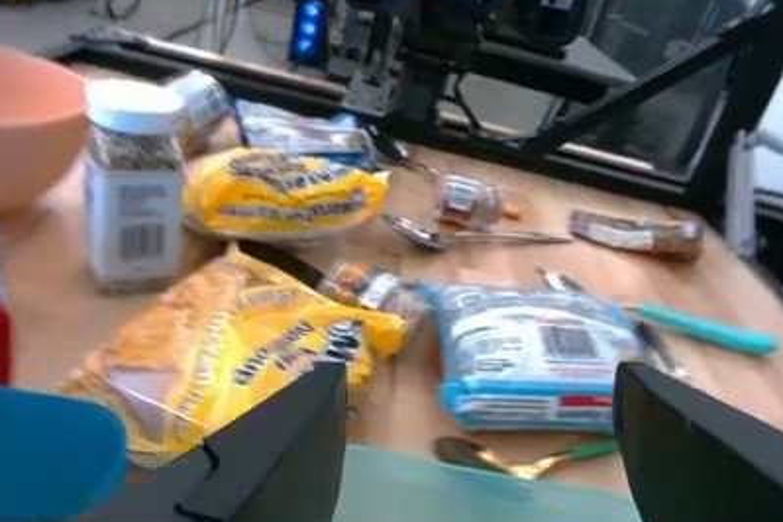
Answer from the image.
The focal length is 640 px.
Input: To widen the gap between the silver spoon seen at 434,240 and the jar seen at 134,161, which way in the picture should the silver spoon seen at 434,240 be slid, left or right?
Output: right
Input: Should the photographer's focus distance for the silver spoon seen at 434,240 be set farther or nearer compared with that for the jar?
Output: farther
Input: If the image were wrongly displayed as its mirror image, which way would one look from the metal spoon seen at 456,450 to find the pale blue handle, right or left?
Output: left
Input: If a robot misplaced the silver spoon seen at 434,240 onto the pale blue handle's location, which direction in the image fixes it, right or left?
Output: left
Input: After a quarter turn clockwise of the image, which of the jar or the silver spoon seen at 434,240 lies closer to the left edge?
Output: the silver spoon
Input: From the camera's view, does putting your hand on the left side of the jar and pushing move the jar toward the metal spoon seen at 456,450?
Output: yes
